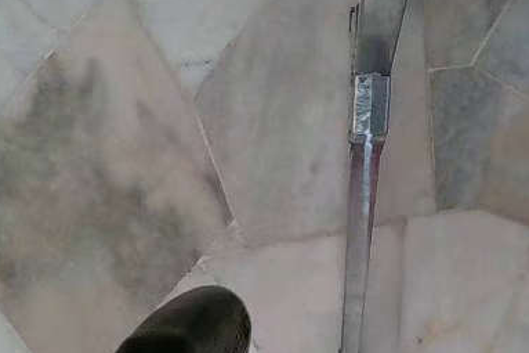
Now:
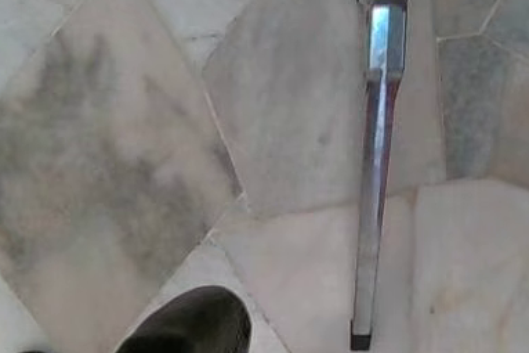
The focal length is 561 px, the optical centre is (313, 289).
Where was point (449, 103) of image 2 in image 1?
[440, 134]
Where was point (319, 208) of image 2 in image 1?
[309, 237]
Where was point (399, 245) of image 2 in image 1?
[388, 275]
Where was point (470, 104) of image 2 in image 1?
[460, 135]
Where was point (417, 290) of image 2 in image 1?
[405, 319]
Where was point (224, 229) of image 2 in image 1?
[214, 256]
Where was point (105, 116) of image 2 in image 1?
[97, 141]
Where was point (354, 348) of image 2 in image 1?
out of view
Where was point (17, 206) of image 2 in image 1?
[8, 230]
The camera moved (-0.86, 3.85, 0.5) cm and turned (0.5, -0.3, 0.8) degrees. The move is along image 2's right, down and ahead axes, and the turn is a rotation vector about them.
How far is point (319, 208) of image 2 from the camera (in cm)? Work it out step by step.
In image 1: (309, 237)
Lens distortion: small
Without the rotation = (309, 237) rotated by (-0.5, 0.3, -0.8) degrees = (311, 242)
Shift in y = 242 - 208 = 34 px
Pixels from centre = 242 - 289 = -47 px
Depth = (focal length * move down - pixels from centre * move ahead) / shift = (561 * 3.85 - (-47) * 0.5) / 34 = (2159.85 - (-23.5)) / 34 = 2183.35 / 34 = 64.2 cm
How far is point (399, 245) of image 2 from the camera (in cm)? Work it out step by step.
In image 1: (388, 275)
Lens distortion: small
Without the rotation = (388, 275) rotated by (-0.5, 0.3, -0.8) degrees = (391, 279)
Shift in y = 279 - 245 = 34 px
Pixels from centre = 279 - 289 = -10 px
Depth = (focal length * move down - pixels from centre * move ahead) / shift = (561 * 3.85 - (-10) * 0.5) / 34 = (2159.85 - (-5)) / 34 = 2164.85 / 34 = 63.7 cm
